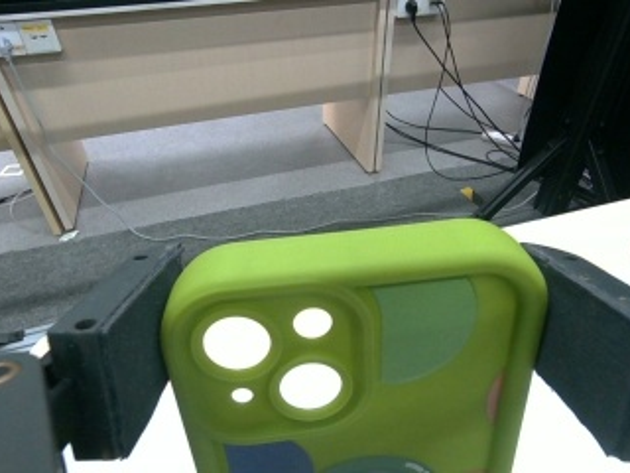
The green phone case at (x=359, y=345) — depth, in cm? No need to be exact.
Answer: 8 centimeters
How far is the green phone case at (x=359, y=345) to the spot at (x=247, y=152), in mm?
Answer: 1989 millimeters
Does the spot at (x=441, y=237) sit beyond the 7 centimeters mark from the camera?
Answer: yes
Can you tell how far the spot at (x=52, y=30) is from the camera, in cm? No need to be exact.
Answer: 116 centimeters
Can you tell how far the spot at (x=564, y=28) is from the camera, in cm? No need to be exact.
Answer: 113 centimeters
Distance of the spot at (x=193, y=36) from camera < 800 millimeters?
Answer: no
